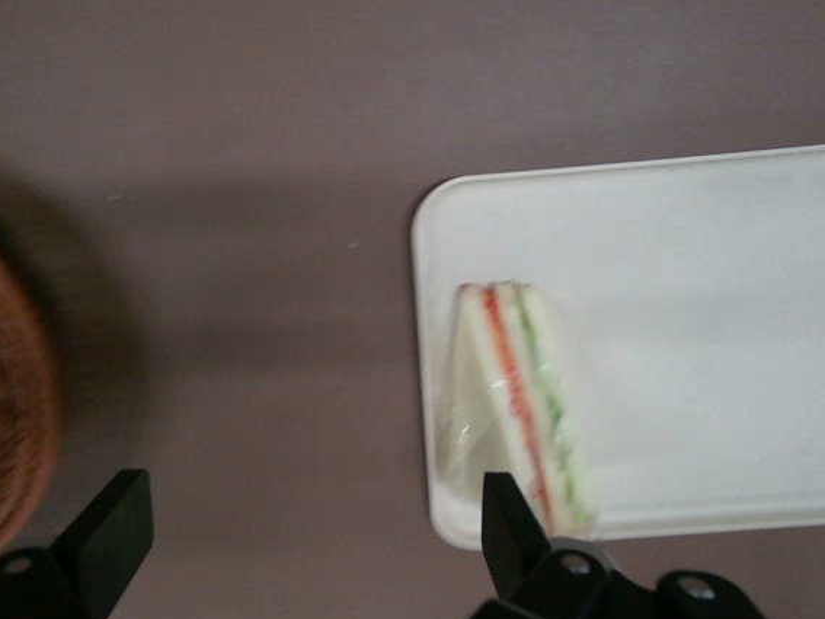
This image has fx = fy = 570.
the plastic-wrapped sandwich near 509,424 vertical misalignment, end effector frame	down by 5.0 centimeters
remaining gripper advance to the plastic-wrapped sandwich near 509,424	16.2 centimeters
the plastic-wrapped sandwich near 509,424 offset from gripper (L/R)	right by 10.0 centimeters
